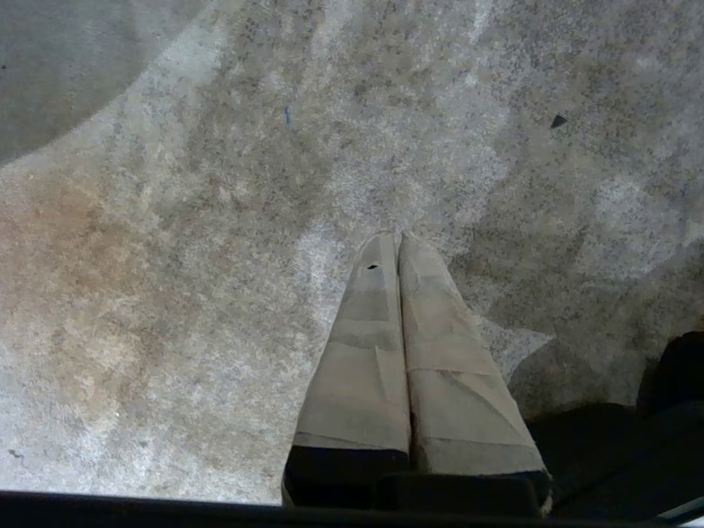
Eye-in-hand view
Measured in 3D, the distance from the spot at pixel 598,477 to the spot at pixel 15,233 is 567mm.
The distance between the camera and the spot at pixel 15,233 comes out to 484mm.
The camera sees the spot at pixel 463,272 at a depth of 471mm.
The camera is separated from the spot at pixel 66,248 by 485mm.
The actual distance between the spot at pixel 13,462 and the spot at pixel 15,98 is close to 425mm.
